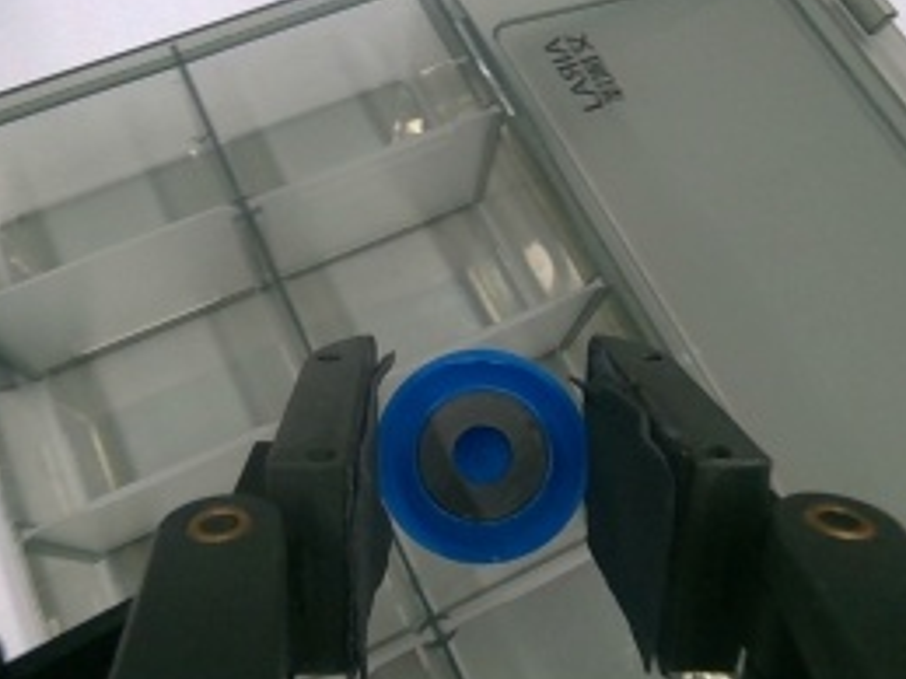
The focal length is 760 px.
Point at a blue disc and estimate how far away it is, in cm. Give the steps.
Position in the image: (494, 376)
Edge pixels: (482, 351), (482, 561)
Span in pixels = 561 − 351 = 210 px
Real span ≈ 2.4 cm
Distance = focal length × real span ÷ span in pixels = 760 × 2.4 ÷ 210 = 8.7 cm
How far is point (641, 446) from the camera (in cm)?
7.7
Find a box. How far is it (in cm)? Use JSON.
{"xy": [634, 141], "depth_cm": 21.4}
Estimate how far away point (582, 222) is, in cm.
17.3
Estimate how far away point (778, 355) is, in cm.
20.1
